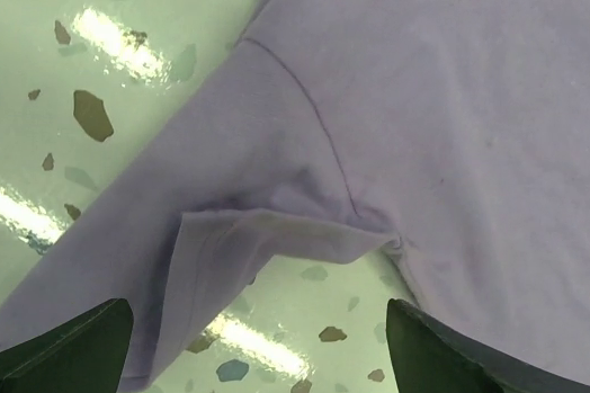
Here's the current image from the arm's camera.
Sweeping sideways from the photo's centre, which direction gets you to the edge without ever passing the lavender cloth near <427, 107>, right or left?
left

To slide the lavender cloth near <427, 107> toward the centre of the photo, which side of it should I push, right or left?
right

